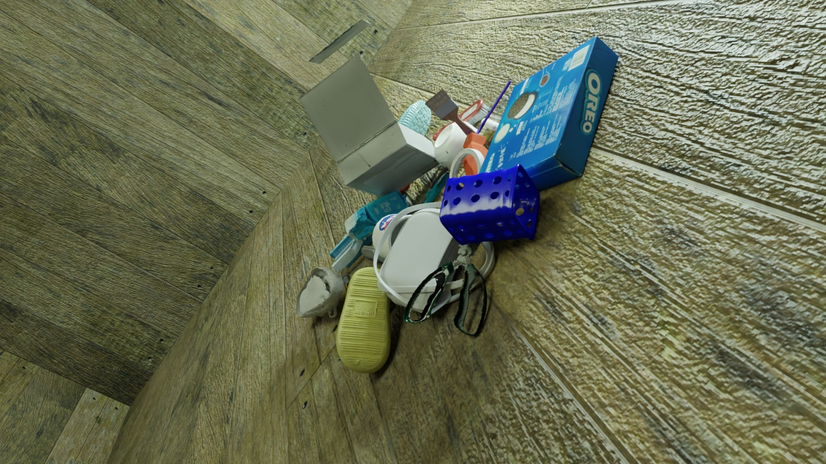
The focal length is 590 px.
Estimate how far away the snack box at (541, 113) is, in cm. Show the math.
Edges: (589, 39), (541, 190)
Physical size ≈ 24.9 cm
Size in pixels = √((589 − 541)² + (190 − 39)²) = 158 px
Depth = focal length × physical size / size in pixels = 590 × 24.9 / 158 = 93.0 cm
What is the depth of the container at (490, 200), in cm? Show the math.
Edges: (441, 204), (539, 204)
Physical size ≈ 13.9 cm
Size in pixels = 539 − 441 = 98 px
Depth = focal length × physical size / size in pixels = 590 × 13.9 / 98 = 83.7 cm
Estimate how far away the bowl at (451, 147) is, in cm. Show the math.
Edges: (459, 127), (436, 160)
Physical size ≈ 8.5 cm
Size in pixels = √((459 − 436)² + (160 − 127)²) = 40 px
Depth = focal length × physical size / size in pixels = 590 × 8.5 / 40 = 125.4 cm
